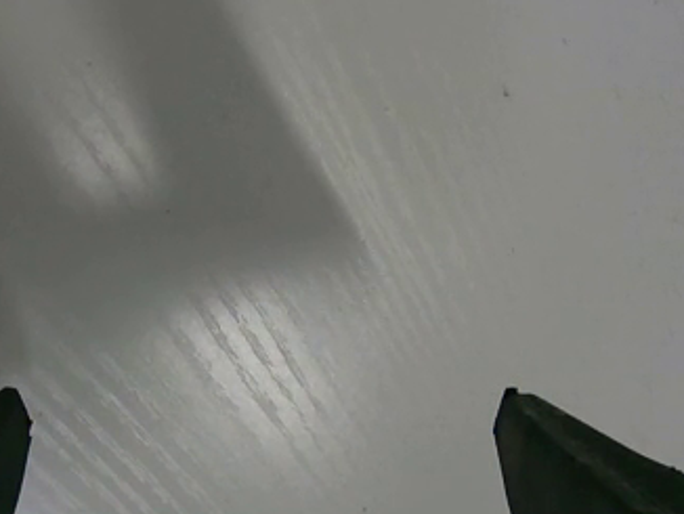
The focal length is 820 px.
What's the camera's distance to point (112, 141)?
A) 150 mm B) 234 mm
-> A)
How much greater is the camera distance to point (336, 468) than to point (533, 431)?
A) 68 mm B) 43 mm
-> A)
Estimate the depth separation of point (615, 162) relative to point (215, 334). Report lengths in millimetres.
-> 31 mm
